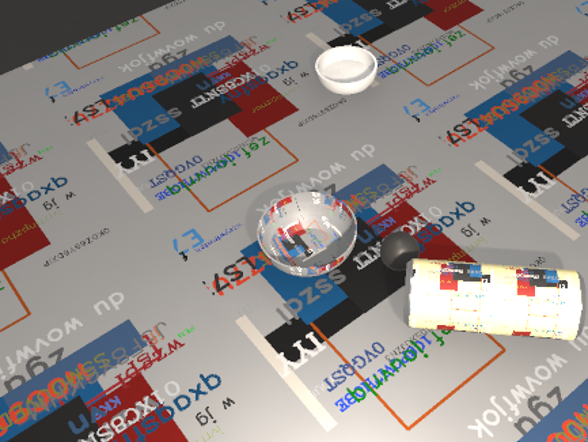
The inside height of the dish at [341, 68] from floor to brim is 1.4 centimetres.
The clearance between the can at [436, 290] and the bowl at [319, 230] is 4.9 centimetres.
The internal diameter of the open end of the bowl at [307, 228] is 8.1 centimetres.
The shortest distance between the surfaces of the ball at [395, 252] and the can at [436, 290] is 0.9 centimetres.
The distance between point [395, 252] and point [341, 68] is 27.6 centimetres.
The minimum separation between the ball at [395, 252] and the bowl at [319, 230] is 2.1 centimetres.
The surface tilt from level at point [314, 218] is 46°.
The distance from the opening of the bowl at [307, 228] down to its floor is 2.8 centimetres.
